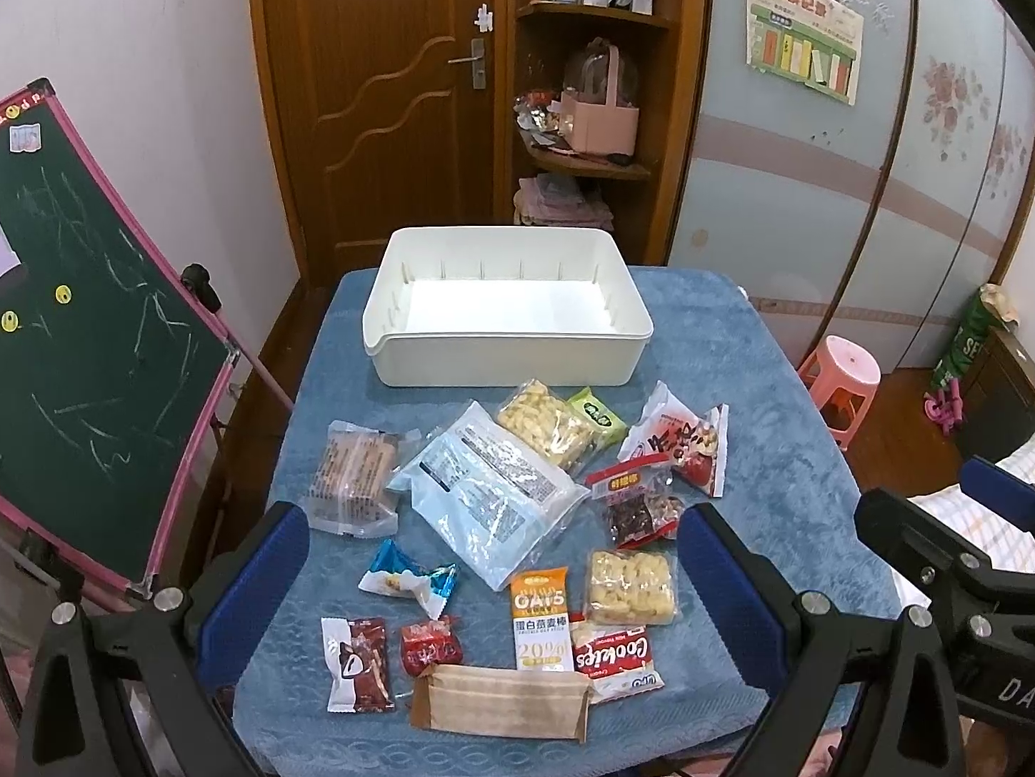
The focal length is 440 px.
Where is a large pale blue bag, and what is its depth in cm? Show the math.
Location: (491, 484)
Opposite edges: (434, 438), (541, 542)
Size in the image = √((541 − 434)² + (542 − 438)²) = 149 px
True size ≈ 13.5 cm
Depth = focal length × true size ÷ size in the image = 440 × 13.5 ÷ 149 = 39.9 cm
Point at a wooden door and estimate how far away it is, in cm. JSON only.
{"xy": [384, 76], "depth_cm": 123.5}
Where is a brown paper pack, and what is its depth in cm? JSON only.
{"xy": [502, 698], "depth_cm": 25.0}
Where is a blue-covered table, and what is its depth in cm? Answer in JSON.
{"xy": [763, 412], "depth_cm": 46.9}
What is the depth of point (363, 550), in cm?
36.3
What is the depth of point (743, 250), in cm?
106.4
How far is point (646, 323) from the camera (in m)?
0.457
